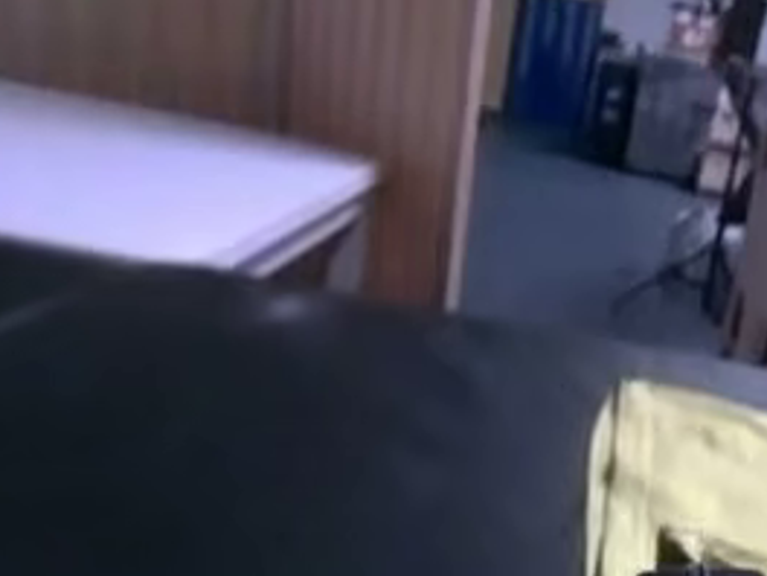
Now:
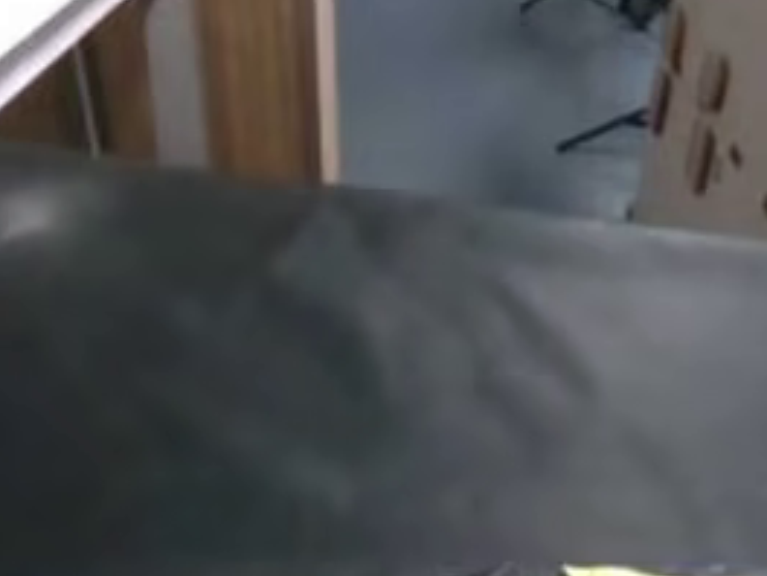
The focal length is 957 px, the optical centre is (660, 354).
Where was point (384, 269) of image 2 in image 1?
[488, 353]
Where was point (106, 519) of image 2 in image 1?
[332, 424]
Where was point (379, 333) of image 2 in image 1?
[481, 378]
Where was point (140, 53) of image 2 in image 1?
[320, 286]
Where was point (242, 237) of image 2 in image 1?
[406, 332]
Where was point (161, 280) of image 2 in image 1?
[360, 344]
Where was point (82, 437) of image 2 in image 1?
[320, 396]
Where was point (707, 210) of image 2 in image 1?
hidden
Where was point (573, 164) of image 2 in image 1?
hidden
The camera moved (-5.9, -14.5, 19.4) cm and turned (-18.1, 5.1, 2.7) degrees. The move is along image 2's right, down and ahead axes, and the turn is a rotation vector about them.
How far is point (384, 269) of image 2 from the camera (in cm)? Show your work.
Same point in image 1: (488, 353)
Lens distortion: small
Corrected for the turn = (488, 353) rotated by (18.1, -5.1, -2.7) degrees = (379, 48)
Disparity in y = 48 − 269 = -221 px
Pixels from centre = 48 − 354 = -306 px
Depth = (focal length × move down − pixels from centre × move ahead) / disparity = (957 × (-14.5) − (-306) × 19.4) / (-221) = (-13876.5 − (-5936.4)) / (-221) = -7940.1 / (-221) = 35.9 cm
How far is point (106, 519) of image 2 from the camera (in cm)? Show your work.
Same point in image 1: (332, 424)
Lens distortion: small
Corrected for the turn = (332, 424) rotated by (18.1, -5.1, -2.7) degrees = (220, 133)
Disparity in y = 133 − 519 = -386 px
Pixels from centre = 133 − 354 = -221 px
Depth = (focal length × move down − pixels from centre × move ahead) / disparity = (957 × (-14.5) − (-221) × 19.4) / (-386) = (-13876.5 − (-4287.4)) / (-386) = -9589.1 / (-386) = 24.8 cm
